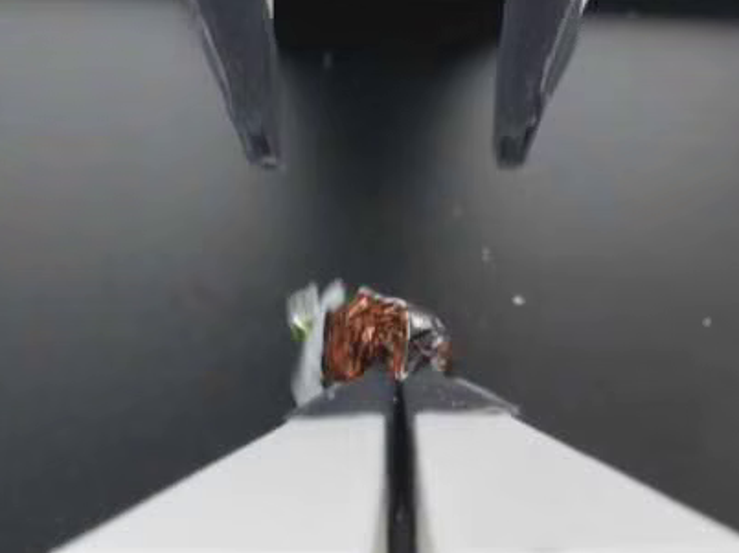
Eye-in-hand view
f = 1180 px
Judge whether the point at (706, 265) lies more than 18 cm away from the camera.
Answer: Yes
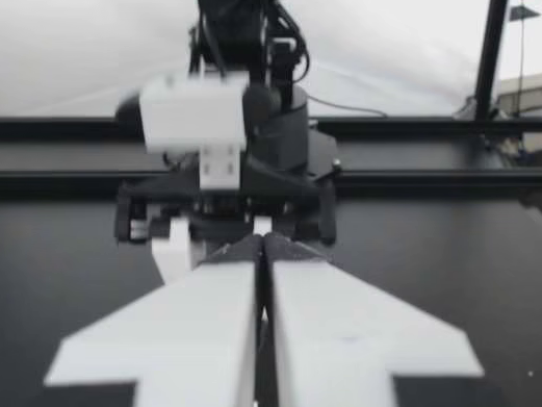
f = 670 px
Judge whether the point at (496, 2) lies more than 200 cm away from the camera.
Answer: No
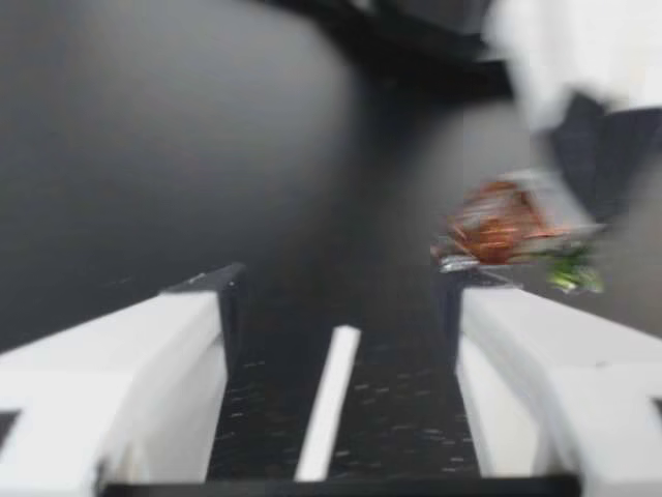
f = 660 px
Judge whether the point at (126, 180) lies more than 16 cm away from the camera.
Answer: Yes
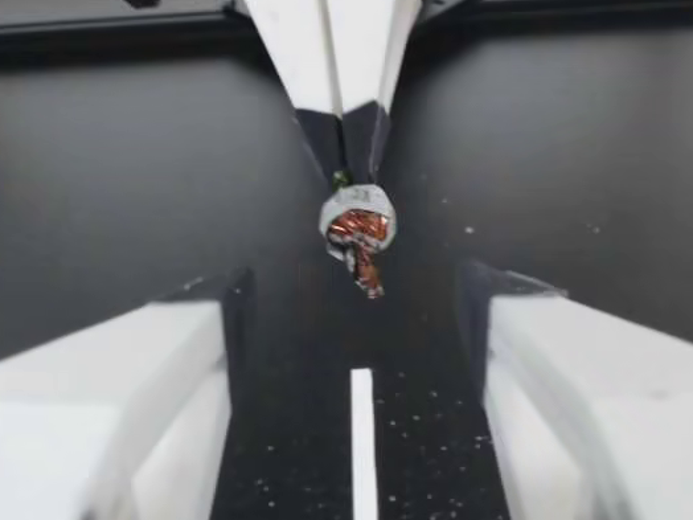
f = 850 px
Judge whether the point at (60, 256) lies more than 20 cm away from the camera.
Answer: Yes
